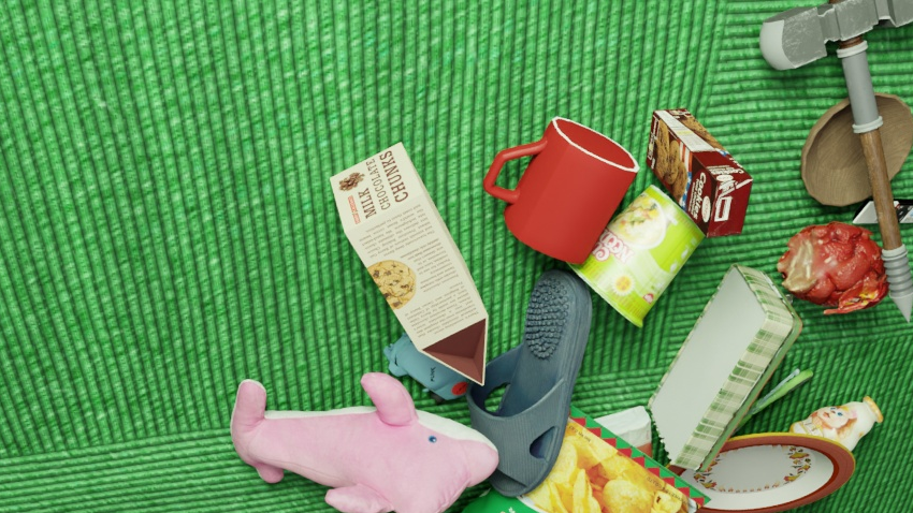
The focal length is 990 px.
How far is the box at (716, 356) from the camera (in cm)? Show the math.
Opposite edges: (775, 283), (664, 450)
True span ≈ 21.1 cm
Span in the image = √((775 - 664)² + (450 - 283)²) = 201 px
Distance from the camera = focal length × true span / span in the image = 990 × 21.1 / 201 = 103.9 cm
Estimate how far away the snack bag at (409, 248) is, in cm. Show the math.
Opposite edges: (358, 162), (479, 384)
True span ≈ 22.5 cm
Span in the image = √((479 - 358)² + (384 - 162)²) = 253 px
Distance from the camera = focal length × true span / span in the image = 990 × 22.5 / 253 = 88.0 cm
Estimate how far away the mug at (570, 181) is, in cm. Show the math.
Opposite edges: (590, 128), (523, 243)
True span ≈ 11.7 cm
Span in the image = √((590 - 523)² + (243 - 128)²) = 133 px
Distance from the camera = focal length × true span / span in the image = 990 × 11.7 / 133 = 87.1 cm
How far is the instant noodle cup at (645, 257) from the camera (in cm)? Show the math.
Opposite edges: (681, 208), (603, 299)
True span ≈ 11.3 cm
Span in the image = √((681 - 603)² + (299 - 208)²) = 120 px
Distance from the camera = focal length × true span / span in the image = 990 × 11.3 / 120 = 93.2 cm
